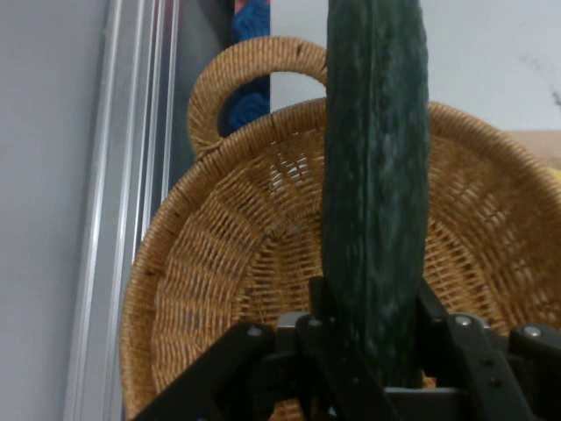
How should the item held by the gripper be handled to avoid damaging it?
It should be held with gentle, even pressure so that its skin is not bruised or pierced.

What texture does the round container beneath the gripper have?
A woven, wicker-like texture.

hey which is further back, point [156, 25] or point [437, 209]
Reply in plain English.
Point [156, 25].

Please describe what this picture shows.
A black gripper holds a long, dark green vegetable resembling a cucumber above a round, brown woven basket with a looped handle.

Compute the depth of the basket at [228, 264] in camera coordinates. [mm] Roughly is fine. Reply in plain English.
It's roughly 386 millimetres from the lens.

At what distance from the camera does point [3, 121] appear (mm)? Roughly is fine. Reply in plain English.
About 340 millimetres.

